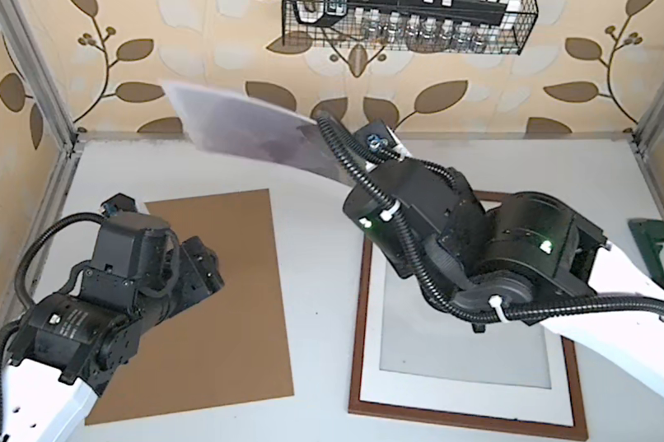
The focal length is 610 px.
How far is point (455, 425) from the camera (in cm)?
86.9
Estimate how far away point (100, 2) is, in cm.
103.7
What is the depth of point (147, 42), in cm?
109.5
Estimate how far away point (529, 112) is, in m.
1.23
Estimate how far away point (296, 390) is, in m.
0.90
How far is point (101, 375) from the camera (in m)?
0.50
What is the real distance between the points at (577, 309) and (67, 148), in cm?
113.2
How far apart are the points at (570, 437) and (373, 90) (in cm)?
68.4
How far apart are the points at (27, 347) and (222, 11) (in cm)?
71.7
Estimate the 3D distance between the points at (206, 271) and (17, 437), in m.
0.28
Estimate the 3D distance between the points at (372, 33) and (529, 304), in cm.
60.8
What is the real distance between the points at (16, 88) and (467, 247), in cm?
97.5
